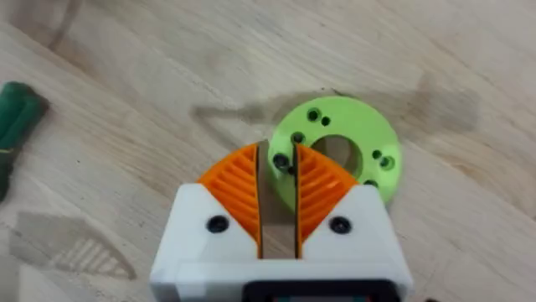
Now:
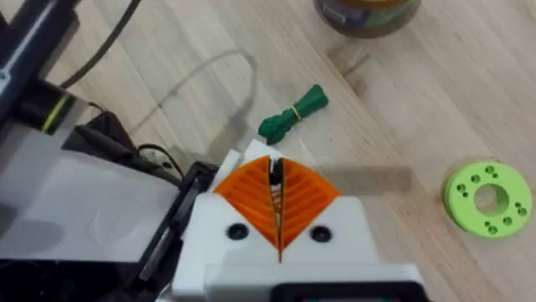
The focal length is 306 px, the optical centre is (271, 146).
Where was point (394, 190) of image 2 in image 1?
hidden
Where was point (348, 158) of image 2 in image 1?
[111, 177]
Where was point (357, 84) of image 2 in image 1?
[74, 53]
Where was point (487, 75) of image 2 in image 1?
out of view
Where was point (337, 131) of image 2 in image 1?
[77, 142]
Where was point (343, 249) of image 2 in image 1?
on the gripper
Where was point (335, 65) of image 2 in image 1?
[33, 37]
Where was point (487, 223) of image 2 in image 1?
hidden
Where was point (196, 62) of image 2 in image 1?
out of view
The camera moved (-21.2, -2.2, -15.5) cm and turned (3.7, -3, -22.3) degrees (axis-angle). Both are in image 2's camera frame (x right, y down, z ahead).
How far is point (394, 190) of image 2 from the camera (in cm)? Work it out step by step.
Same point in image 1: hidden, so can't triangulate
Depth ≈ 38.5 cm
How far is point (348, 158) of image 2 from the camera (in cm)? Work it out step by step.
Same point in image 1: (111, 177)
Lens distortion: small
Corrected for the turn = (111, 177) rotated by (-3.7, 3, 22.3) degrees = (127, 137)
Parallax in x = 127 - 348 = -221 px
Pixels from centre = 127 - 271 = -144 px
Depth = (focal length · move right - pixels from centre · move ahead) / parallax = (306 · (-21.2) - (-144) · (-15.5)) / (-221) = (-6487.2 - 2232) / (-221) = -8719.2 / (-221) = 39.5 cm
